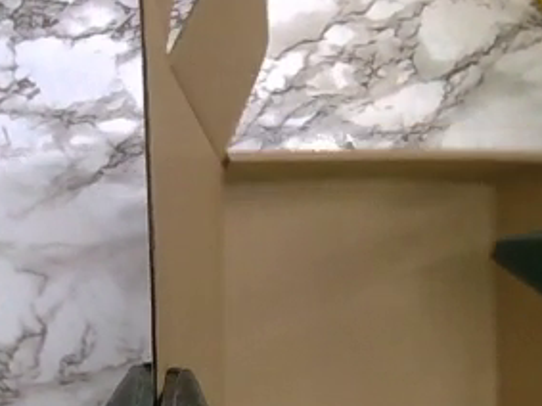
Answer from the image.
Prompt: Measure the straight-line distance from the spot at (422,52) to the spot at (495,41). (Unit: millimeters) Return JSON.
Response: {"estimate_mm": 62}

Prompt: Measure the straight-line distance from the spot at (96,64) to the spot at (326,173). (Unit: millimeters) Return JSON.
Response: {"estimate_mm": 145}

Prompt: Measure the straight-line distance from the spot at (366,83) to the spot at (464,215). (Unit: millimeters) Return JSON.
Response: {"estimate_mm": 105}

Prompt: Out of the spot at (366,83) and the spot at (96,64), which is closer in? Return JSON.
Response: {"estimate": "spot at (96,64)"}

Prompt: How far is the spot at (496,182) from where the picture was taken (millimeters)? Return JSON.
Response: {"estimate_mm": 470}

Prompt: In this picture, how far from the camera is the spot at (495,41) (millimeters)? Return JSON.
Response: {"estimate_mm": 550}

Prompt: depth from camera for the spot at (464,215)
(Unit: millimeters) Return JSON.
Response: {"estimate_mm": 479}

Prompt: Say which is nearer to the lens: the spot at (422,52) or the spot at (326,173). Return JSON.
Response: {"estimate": "spot at (326,173)"}

